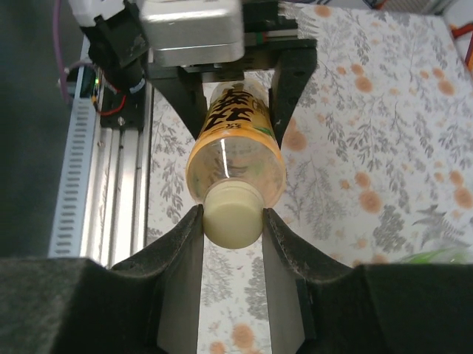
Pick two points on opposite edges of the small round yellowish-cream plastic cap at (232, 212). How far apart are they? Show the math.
Actual span: about 3.4 cm
Endpoints: (230, 249), (235, 180)
Span in the image = sqrt((235 - 230)^2 + (249 - 180)^2) = 69 px
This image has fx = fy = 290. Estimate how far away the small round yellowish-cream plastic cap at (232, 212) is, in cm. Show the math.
Distance = focal length * actual span / span in the image = 290 * 3.4 / 69 = 14.3 cm
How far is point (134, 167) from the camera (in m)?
0.472
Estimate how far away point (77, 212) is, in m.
0.433
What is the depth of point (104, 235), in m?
0.426
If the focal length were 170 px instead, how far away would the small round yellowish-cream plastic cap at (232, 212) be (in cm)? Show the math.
Distance = focal length * actual span / span in the image = 170 * 3.4 / 69 = 8.4 cm
